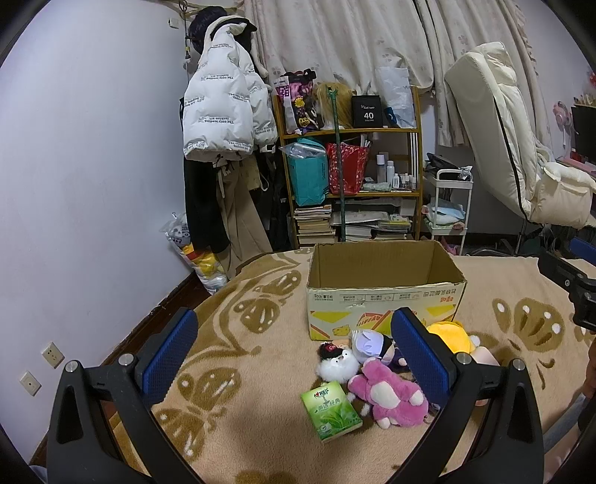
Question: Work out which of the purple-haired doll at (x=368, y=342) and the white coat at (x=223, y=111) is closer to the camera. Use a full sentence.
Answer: Looking at the purple-haired doll at (x=368, y=342) and the white coat at (x=223, y=111), what sits nearer the lens is the purple-haired doll.

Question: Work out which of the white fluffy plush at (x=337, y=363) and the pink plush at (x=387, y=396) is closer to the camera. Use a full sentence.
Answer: Looking at the white fluffy plush at (x=337, y=363) and the pink plush at (x=387, y=396), what sits nearer the lens is the pink plush.

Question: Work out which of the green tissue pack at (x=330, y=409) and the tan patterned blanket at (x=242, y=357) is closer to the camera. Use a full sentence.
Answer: Looking at the green tissue pack at (x=330, y=409) and the tan patterned blanket at (x=242, y=357), what sits nearer the lens is the green tissue pack.

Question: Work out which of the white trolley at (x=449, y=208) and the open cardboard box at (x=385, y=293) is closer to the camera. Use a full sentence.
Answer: Looking at the white trolley at (x=449, y=208) and the open cardboard box at (x=385, y=293), what sits nearer the lens is the open cardboard box.

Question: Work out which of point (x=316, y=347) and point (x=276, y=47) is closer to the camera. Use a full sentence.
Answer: Looking at point (x=316, y=347) and point (x=276, y=47), what sits nearer the lens is point (x=316, y=347).

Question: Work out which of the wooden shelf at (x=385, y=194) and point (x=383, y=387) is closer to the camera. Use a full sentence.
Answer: Looking at the wooden shelf at (x=385, y=194) and point (x=383, y=387), what sits nearer the lens is point (x=383, y=387).

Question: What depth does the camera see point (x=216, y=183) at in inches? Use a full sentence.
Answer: The distance between the lens and point (x=216, y=183) is 39.6 in.

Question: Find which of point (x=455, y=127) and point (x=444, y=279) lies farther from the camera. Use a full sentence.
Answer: When point (x=455, y=127) and point (x=444, y=279) are compared by camera distance, the farther is point (x=455, y=127).

